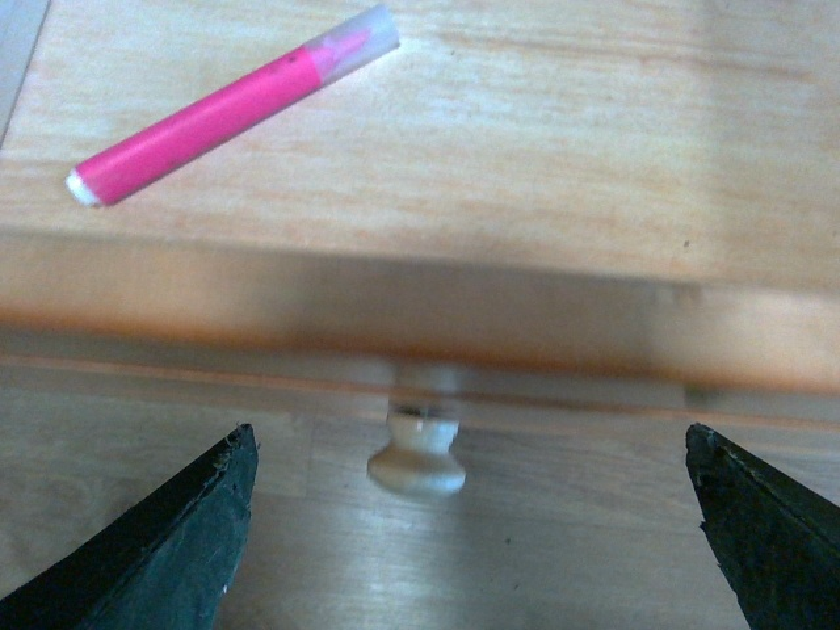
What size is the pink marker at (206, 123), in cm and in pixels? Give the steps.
Real size ≈ 13.0 cm
Edges: (74, 195), (394, 23)
Apparent size = √((394 − 74)² + (195 − 23)²) = 363 px
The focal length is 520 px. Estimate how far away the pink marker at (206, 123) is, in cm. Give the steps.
Distance = focal length × real size ÷ apparent size = 520 × 13.0 ÷ 363 = 18.6 cm
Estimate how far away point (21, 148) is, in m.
0.19
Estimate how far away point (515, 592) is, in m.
0.44
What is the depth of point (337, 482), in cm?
46.6
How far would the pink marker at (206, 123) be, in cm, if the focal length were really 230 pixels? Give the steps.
Distance = focal length × real size ÷ apparent size = 230 × 13.0 ÷ 363 = 8.2 cm
